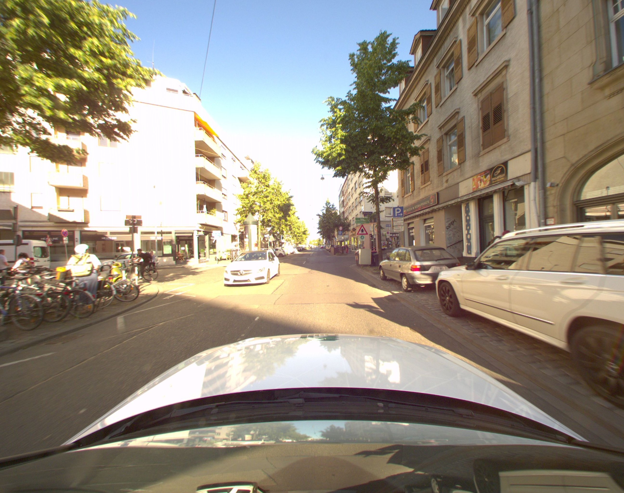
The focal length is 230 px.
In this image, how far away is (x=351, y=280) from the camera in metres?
10.4

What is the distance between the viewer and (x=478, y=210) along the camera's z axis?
10359 mm

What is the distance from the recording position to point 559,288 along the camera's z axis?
2565 mm

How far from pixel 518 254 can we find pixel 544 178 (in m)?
6.17

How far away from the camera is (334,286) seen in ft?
29.3

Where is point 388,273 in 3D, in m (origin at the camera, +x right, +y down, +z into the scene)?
(3.15, 1.21, 10.13)

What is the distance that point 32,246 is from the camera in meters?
16.0

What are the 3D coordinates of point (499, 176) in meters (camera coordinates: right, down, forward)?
(6.79, -2.50, 8.68)

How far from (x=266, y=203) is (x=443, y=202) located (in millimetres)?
20343

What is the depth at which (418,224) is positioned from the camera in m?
15.9

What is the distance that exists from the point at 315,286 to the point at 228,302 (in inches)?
133

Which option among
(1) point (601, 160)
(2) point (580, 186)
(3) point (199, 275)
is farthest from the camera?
(3) point (199, 275)

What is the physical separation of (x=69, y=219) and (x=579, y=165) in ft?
100.0

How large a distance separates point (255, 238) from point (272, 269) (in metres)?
16.1

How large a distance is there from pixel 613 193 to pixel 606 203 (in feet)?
0.81

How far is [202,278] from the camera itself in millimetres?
12320

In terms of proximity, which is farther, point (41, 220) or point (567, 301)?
point (41, 220)

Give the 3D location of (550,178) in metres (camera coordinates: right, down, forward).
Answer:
(6.97, -1.95, 6.94)

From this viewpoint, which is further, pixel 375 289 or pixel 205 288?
pixel 205 288

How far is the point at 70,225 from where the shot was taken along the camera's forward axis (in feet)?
65.5

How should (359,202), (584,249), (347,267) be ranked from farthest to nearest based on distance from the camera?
(359,202) → (347,267) → (584,249)

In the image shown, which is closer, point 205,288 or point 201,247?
point 205,288

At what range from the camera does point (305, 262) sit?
2179 centimetres
